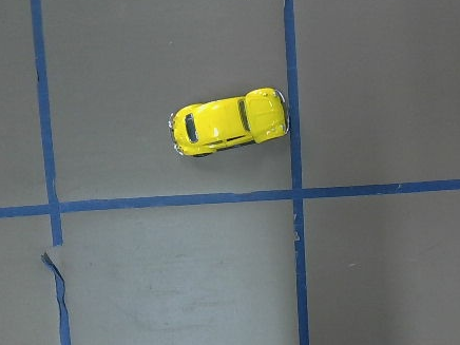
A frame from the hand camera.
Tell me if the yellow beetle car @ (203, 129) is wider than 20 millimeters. Yes.
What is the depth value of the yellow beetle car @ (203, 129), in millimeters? It's roughly 449 millimeters from the lens.
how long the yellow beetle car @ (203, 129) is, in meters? It's about 0.11 meters long.
